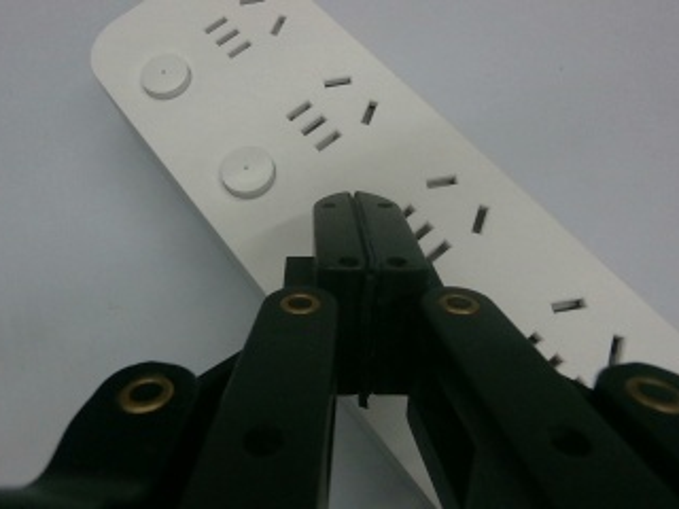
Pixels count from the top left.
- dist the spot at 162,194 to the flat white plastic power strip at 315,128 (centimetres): 6.4
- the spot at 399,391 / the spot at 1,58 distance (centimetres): 20.5
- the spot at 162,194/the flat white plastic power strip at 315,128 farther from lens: spot at 162,194
